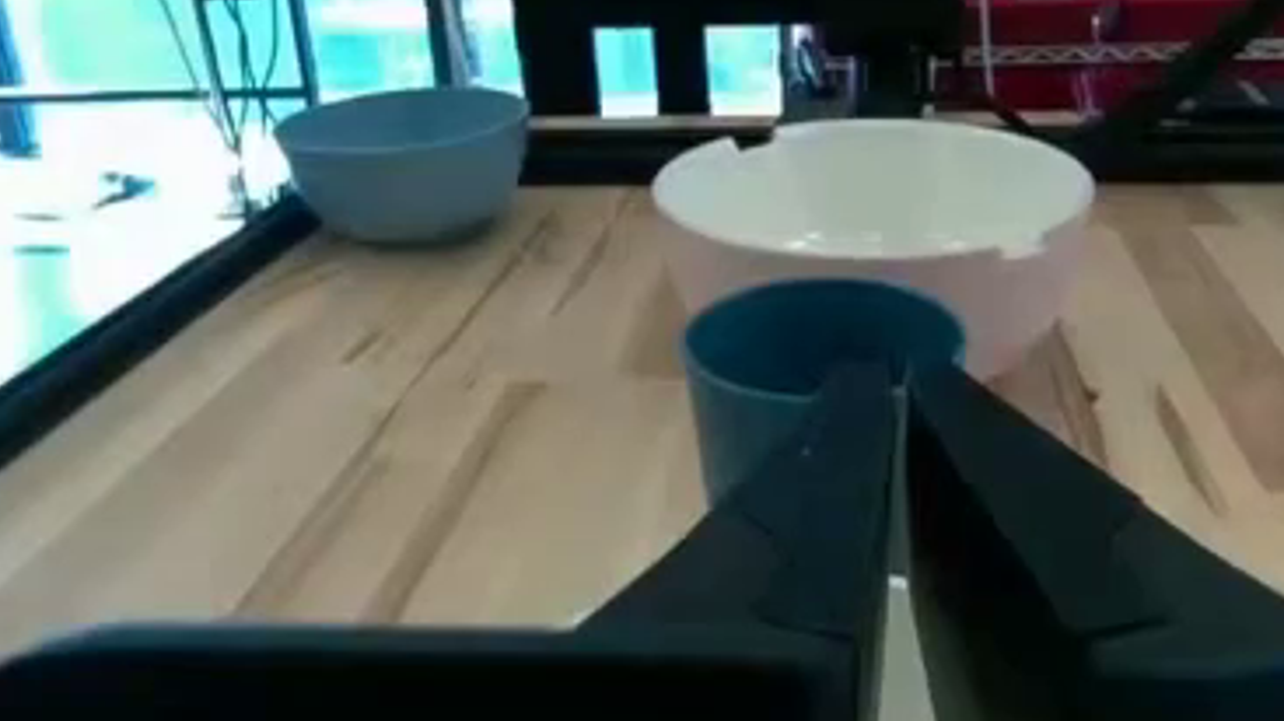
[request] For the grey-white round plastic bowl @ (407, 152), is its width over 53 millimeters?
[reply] Yes
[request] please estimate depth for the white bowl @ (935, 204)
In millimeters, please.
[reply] 541 millimeters
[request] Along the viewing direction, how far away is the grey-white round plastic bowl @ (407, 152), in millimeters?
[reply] 629 millimeters
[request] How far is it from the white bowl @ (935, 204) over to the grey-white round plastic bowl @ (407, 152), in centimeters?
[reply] 29.7 centimeters
